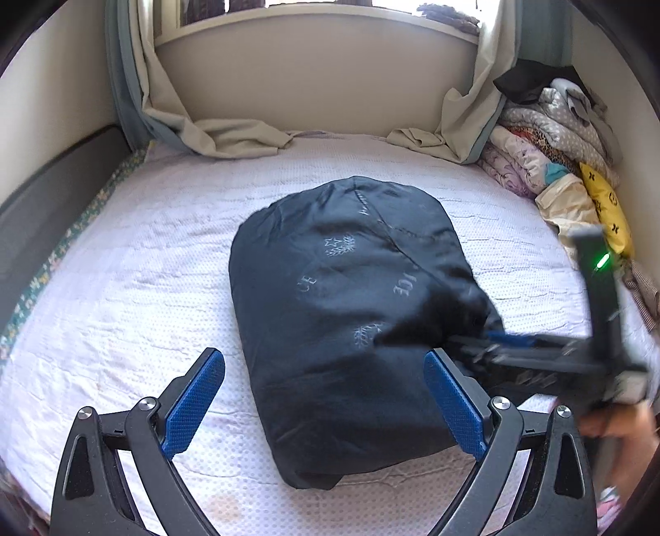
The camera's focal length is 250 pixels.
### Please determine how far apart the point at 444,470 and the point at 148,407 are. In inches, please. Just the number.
10.2

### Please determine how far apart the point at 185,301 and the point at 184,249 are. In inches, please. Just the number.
4.9

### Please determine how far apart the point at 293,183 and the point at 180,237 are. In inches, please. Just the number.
10.9

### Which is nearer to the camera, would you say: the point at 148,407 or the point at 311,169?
point at 148,407

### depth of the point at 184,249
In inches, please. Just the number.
15.8

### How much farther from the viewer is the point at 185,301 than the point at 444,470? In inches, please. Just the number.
5.8

